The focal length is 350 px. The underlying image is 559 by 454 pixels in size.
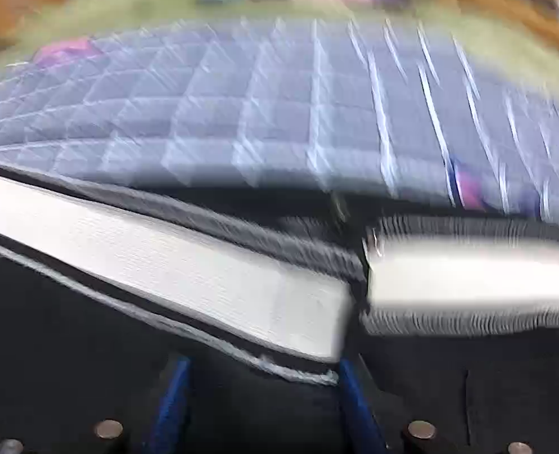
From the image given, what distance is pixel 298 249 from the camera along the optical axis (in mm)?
128

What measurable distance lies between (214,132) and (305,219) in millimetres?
98

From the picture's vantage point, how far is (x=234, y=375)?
4.26 inches

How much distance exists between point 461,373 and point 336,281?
0.060 meters

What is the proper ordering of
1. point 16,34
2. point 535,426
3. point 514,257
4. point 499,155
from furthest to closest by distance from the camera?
1. point 16,34
2. point 499,155
3. point 514,257
4. point 535,426

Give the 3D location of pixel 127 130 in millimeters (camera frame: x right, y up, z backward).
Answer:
(-102, 68, -215)

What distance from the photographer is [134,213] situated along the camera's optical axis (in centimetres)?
13.7

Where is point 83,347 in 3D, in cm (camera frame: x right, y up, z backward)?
(-7.6, -4.4, -11.3)

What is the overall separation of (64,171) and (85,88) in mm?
108

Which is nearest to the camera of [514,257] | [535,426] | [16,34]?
[535,426]

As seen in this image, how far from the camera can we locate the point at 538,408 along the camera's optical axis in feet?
0.308

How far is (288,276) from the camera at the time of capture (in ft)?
0.403

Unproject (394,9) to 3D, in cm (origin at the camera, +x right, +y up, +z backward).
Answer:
(19.6, 38.1, -49.1)

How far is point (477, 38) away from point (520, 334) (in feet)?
2.025

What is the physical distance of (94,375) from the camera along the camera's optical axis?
106 mm

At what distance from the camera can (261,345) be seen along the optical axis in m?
0.110

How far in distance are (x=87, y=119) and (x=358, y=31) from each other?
32.2 centimetres

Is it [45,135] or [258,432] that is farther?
[45,135]

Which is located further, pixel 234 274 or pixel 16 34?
pixel 16 34

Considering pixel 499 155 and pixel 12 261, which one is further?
pixel 499 155

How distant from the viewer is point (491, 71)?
33.4 cm

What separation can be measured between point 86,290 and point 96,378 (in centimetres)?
3.8

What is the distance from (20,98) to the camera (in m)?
0.271
